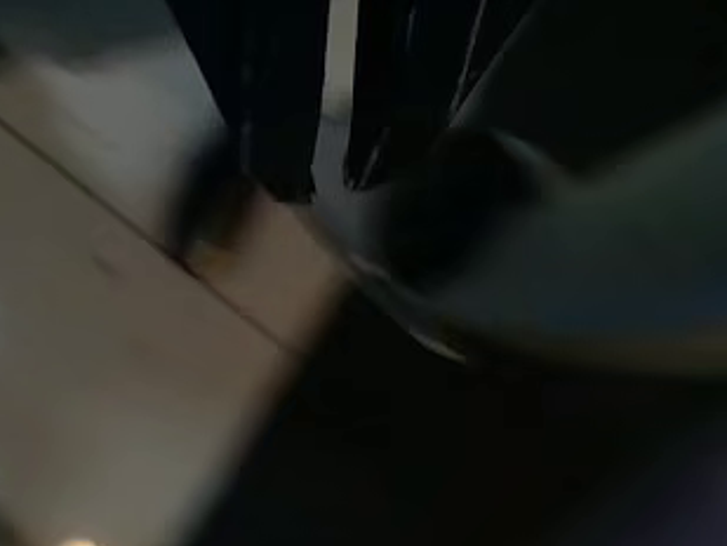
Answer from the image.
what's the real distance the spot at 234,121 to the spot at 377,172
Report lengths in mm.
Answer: 18 millimeters
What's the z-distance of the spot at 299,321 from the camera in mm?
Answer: 791 millimeters
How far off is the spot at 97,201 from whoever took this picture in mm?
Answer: 695 millimeters
